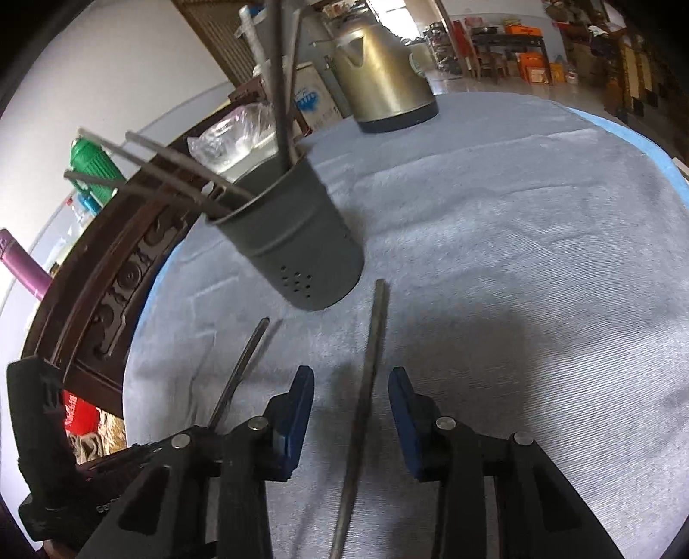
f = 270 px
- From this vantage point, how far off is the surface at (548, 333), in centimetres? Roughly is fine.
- 12 centimetres.
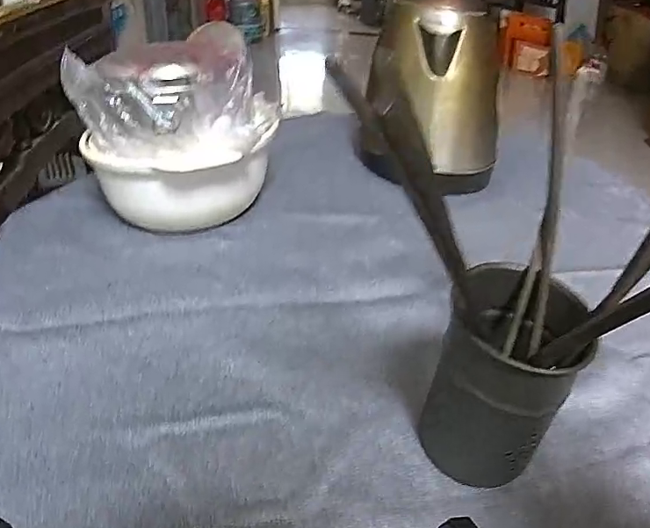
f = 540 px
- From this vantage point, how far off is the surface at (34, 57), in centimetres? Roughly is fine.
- 58 centimetres.
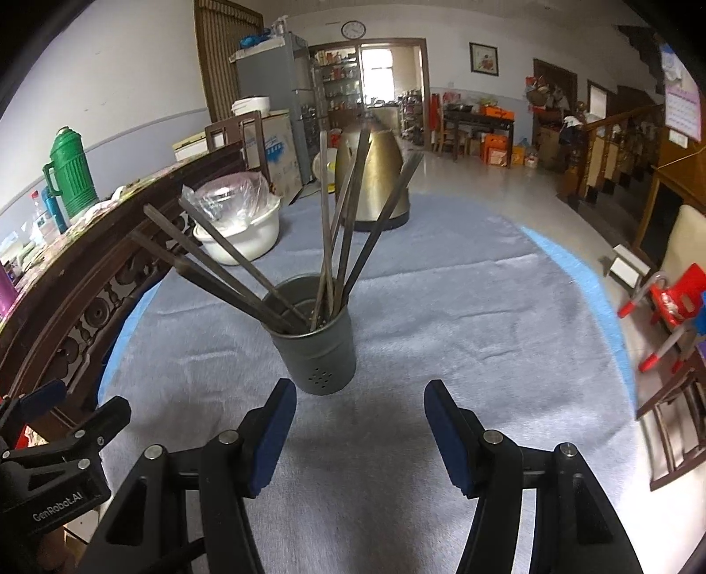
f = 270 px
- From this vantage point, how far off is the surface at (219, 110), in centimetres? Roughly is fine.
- 194 centimetres.
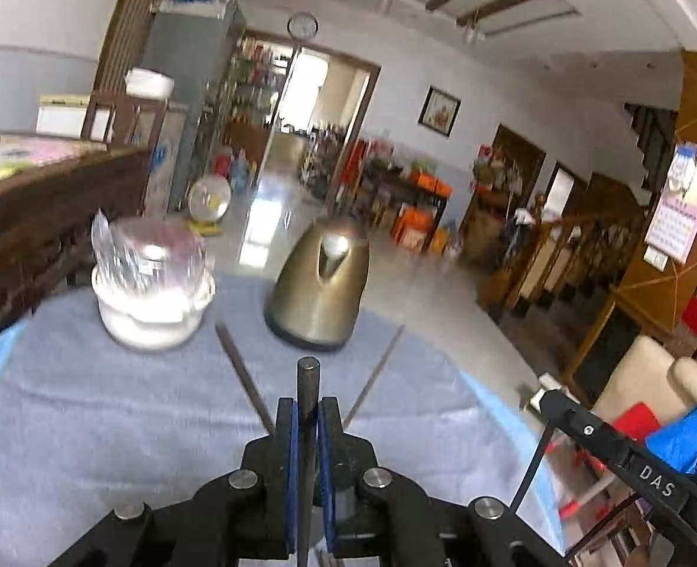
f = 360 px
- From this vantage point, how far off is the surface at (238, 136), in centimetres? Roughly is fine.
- 411 centimetres.
